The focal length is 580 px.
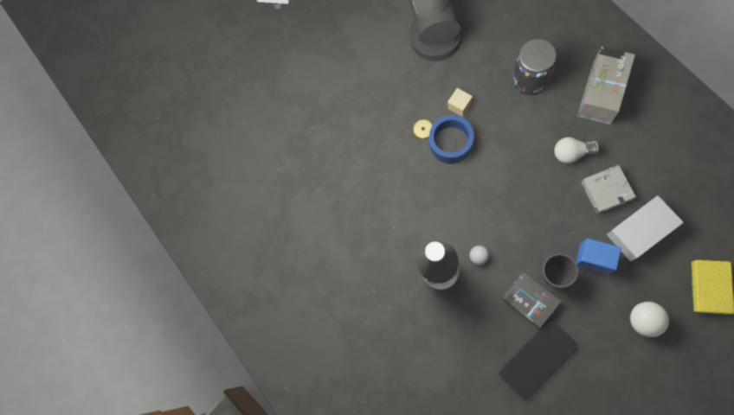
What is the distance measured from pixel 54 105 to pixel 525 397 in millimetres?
2103

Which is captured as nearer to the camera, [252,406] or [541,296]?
[541,296]

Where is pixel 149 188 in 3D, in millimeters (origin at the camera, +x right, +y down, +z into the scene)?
(-523, -47, 1393)

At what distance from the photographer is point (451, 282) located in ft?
3.718

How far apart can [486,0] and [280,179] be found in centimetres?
64.3

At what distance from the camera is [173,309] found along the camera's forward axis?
6.710 feet

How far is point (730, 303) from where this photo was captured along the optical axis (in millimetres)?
1116

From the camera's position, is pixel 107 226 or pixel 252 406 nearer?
pixel 252 406

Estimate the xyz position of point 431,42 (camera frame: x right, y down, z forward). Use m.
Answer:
(0.142, -0.364, 1.280)

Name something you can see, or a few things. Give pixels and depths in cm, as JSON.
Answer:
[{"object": "block", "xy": [598, 256], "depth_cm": 113.3}, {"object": "cup", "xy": [560, 271], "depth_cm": 119.9}, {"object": "box", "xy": [531, 300], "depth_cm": 117.2}, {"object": "phone", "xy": [537, 360], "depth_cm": 116.3}]

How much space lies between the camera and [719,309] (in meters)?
1.116

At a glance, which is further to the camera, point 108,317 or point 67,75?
point 108,317

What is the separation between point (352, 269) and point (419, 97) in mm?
424

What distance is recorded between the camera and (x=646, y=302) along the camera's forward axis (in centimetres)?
112.9

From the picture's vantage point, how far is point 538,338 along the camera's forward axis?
1.172 m

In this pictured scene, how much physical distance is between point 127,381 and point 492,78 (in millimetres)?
1589

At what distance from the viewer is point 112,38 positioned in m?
1.508

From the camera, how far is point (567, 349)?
1.159 metres
